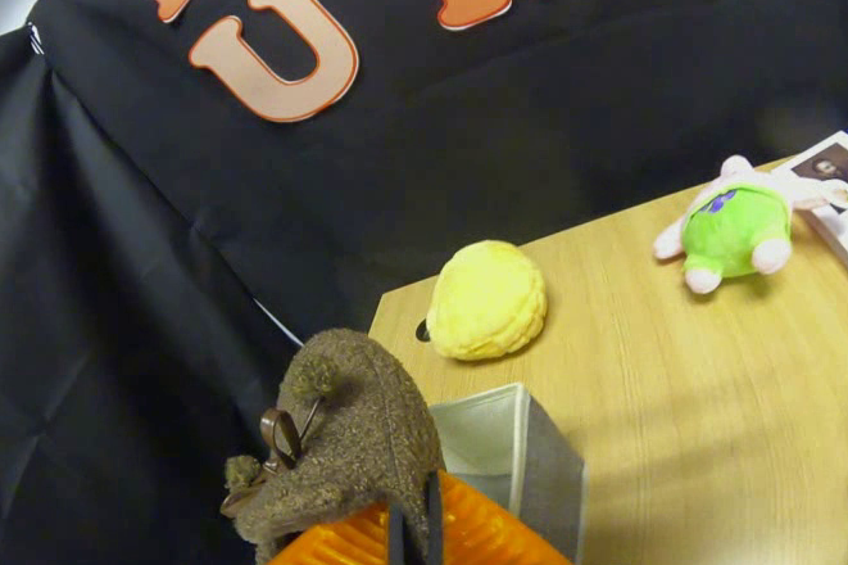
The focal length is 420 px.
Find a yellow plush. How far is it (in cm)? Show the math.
Location: (488, 303)
Endpoints: (431, 300), (545, 300)
Size in pixels = 545 − 431 = 114 px
Physical size ≈ 13.7 cm
Depth = focal length × physical size ÷ size in pixels = 420 × 13.7 ÷ 114 = 50.5 cm
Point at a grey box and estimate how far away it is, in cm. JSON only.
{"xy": [499, 434], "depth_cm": 28.6}
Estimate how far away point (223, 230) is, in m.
0.833
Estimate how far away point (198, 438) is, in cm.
69.3
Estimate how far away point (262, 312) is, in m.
0.894
